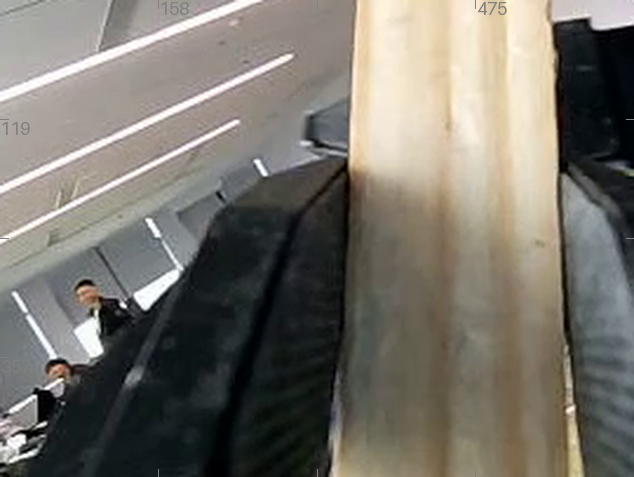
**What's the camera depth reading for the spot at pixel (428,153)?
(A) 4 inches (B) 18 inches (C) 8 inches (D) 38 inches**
(A) 4 inches

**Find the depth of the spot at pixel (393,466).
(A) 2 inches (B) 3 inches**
(B) 3 inches

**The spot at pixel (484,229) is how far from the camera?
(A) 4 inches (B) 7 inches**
(A) 4 inches

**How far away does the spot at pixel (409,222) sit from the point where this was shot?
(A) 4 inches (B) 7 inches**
(A) 4 inches

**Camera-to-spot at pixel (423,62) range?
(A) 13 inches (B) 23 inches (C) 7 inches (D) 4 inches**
(D) 4 inches

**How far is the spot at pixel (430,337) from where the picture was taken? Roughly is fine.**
3 inches

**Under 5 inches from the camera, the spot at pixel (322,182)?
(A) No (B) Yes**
(B) Yes

